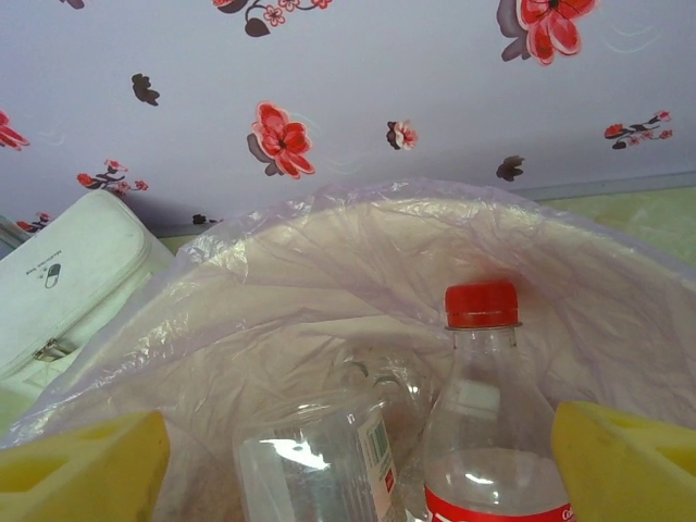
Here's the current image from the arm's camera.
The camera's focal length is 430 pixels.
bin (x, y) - [326, 250]
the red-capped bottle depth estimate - 17 cm
